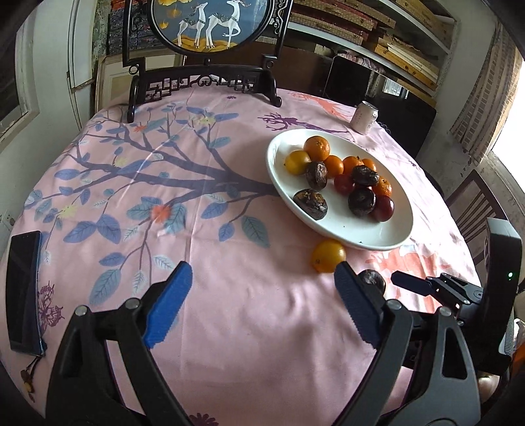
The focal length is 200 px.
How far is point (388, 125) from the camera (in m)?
1.139
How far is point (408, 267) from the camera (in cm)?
23.0
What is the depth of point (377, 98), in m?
1.025
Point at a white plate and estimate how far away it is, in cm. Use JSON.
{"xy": [361, 232], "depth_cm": 24.6}
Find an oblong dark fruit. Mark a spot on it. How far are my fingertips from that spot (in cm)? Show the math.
Where the fingertips would meet: pixel (262, 260), depth: about 13.1 cm
Oblong dark fruit: pixel (312, 203), depth: about 22.5 cm
Ahead = object depth - fingertip depth = 22.5 - 13.1 = 9.4 cm
Right of the fingertips: about 5.7 cm
Down from the fingertips: about -4.0 cm
Total distance = sqrt(ahead^2 + right^2 + down^2) = sqrt(9.4^2 + 5.7^2 + (-4.0)^2) = 11.7 cm
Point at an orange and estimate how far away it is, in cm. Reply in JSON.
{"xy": [316, 145], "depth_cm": 27.4}
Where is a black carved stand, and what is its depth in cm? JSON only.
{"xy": [150, 85], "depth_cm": 36.0}
